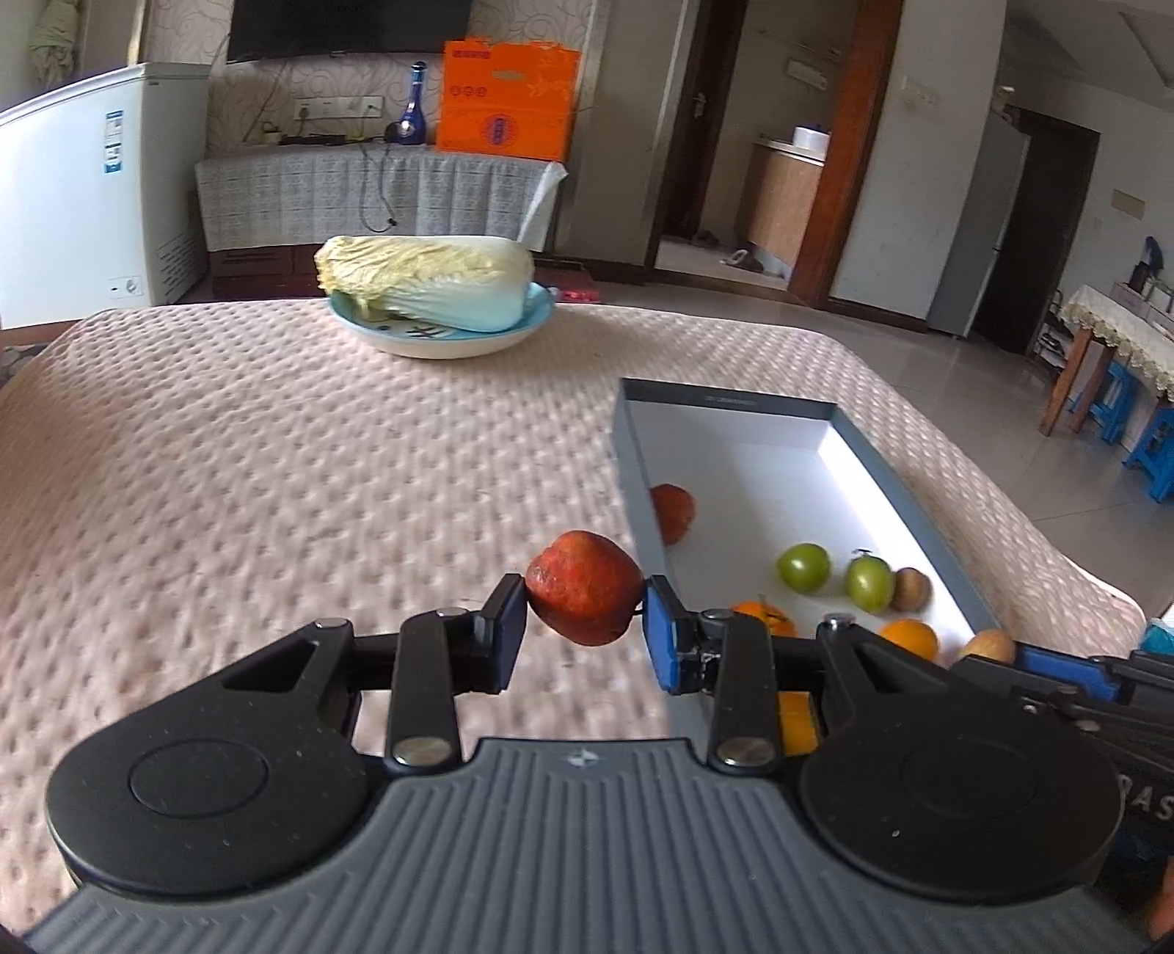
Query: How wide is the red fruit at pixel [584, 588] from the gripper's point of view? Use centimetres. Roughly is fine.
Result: 3 cm
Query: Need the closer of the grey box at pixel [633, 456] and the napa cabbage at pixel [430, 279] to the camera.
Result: The grey box
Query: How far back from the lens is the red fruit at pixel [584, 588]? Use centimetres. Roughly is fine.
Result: 14 cm
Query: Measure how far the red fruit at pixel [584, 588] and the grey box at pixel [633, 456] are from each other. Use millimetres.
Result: 162 mm
